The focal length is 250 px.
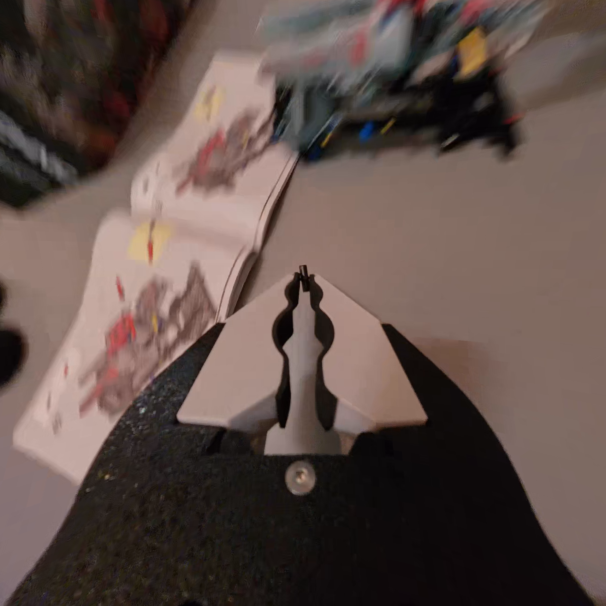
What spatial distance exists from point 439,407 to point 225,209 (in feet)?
0.67

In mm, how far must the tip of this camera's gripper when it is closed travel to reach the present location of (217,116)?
209

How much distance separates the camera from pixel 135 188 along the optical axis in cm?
22.0

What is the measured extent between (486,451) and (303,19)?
9.15 inches

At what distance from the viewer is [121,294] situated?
20.2 cm

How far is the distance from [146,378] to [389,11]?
10.73 inches

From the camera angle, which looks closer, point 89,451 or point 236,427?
point 236,427

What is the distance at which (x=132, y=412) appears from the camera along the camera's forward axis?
66 millimetres

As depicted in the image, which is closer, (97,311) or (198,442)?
(198,442)

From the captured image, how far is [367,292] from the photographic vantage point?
0.612 ft

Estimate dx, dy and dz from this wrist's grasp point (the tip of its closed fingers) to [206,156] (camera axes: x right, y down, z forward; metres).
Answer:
(-0.089, -0.120, 0.081)

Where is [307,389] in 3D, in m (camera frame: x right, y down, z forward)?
(0.003, 0.059, 0.175)

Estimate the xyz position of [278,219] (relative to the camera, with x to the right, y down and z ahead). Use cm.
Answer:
(-2.1, -7.0, 21.2)

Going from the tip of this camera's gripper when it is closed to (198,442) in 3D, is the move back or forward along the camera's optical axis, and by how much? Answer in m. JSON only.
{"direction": "back", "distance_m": 0.093}

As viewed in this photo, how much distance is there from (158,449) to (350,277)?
159mm

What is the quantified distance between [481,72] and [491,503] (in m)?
0.27

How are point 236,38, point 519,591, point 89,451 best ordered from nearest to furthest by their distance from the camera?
1. point 519,591
2. point 89,451
3. point 236,38

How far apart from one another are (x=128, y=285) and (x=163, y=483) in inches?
7.59

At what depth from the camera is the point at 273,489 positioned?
48 mm

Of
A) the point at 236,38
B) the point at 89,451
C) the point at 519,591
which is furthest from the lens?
the point at 236,38

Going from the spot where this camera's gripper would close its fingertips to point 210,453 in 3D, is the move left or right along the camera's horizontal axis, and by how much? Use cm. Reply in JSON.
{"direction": "left", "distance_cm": 2.1}

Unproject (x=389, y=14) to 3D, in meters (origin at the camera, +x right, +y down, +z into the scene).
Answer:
(0.046, -0.156, 0.137)

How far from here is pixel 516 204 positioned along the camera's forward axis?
7.43 inches

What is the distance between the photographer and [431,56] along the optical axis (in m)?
0.17

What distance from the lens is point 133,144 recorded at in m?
0.25

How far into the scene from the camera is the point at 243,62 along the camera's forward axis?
261mm

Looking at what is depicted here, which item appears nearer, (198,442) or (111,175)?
(198,442)
